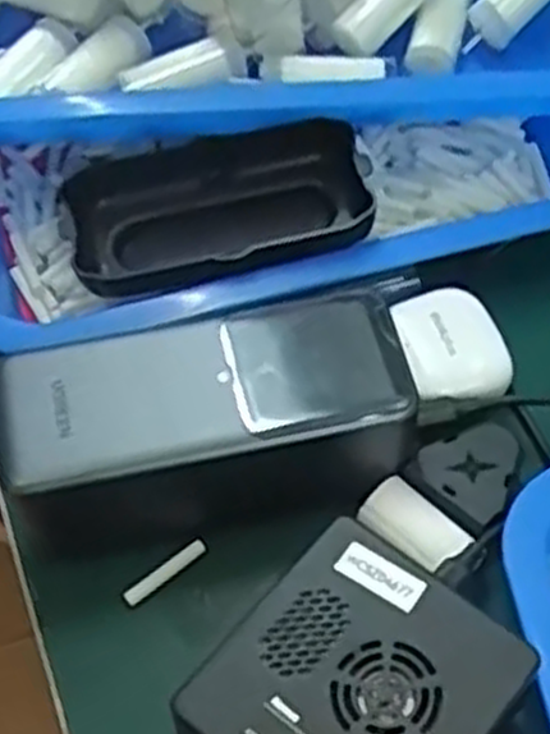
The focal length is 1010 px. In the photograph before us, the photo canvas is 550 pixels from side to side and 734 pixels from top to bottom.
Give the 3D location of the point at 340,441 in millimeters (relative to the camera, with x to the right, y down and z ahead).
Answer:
(21, 24, 321)

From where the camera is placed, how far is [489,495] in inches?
13.17

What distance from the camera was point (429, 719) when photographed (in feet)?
0.84

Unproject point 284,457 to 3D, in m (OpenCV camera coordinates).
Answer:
(0.003, 0.029, 0.321)

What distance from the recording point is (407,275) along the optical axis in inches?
15.46

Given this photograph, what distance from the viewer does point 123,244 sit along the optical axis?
400 mm

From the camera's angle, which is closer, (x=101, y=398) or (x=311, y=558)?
(x=311, y=558)

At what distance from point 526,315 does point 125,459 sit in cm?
19.8

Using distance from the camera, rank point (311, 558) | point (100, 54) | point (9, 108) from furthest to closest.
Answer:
1. point (100, 54)
2. point (9, 108)
3. point (311, 558)

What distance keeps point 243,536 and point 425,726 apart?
0.353ft

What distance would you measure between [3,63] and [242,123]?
93 millimetres

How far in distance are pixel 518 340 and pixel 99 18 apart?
21.3cm

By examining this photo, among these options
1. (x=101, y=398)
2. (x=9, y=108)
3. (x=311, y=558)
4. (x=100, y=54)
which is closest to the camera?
(x=311, y=558)

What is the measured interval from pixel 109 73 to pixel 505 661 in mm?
283

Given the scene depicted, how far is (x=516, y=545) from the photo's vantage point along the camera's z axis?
31.5cm

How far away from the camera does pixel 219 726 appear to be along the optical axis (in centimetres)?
25.9

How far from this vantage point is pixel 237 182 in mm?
403

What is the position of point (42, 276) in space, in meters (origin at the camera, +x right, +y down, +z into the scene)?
(-0.087, -0.033, 0.400)

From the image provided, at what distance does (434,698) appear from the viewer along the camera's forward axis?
26.1 centimetres

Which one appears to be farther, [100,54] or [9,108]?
[100,54]

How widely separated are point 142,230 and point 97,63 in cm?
7.0

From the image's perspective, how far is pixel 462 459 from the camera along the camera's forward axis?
0.34 m
